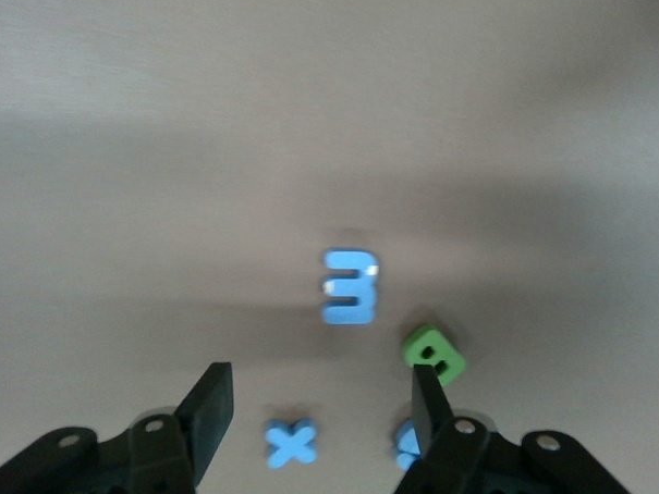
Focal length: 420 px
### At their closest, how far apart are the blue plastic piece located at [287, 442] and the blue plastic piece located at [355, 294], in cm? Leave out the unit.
5.5

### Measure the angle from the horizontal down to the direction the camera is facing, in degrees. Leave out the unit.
74

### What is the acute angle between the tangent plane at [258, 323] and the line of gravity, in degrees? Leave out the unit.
90

